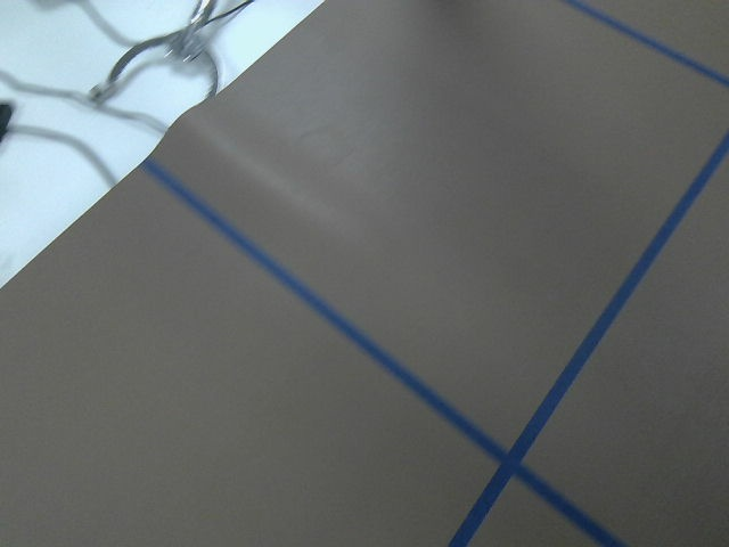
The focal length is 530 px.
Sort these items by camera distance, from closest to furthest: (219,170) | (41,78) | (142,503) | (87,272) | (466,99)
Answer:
(142,503) < (87,272) < (219,170) < (466,99) < (41,78)

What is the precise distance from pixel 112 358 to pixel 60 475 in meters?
0.086

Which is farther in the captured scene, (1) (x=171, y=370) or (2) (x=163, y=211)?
(2) (x=163, y=211)

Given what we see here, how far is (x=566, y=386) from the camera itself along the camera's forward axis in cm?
38.7

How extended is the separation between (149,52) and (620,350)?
1.886ft

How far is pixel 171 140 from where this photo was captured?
480mm

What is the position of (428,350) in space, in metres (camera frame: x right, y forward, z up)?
(0.048, 0.397, -0.056)

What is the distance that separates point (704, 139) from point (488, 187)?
20.6cm

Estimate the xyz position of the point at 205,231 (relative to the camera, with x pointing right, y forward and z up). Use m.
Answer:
(-0.133, 0.441, 0.037)

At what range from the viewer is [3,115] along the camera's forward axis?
1.829 ft

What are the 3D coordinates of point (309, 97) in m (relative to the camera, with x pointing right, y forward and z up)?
(-0.052, 0.500, 0.169)

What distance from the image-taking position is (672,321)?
16.09 inches

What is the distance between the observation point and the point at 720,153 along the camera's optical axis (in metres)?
0.468

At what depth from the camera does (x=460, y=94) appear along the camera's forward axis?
501 millimetres

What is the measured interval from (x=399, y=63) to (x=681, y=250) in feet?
1.001

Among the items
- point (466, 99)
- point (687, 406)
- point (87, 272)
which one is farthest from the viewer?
point (466, 99)

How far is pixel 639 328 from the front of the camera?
1.334 feet

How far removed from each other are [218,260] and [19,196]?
0.238 m

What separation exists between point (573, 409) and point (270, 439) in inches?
8.59

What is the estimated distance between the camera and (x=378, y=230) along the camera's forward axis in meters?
0.440

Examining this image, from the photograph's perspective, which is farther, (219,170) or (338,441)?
(219,170)

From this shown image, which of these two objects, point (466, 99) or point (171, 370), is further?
point (466, 99)

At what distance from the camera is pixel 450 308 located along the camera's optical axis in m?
0.411
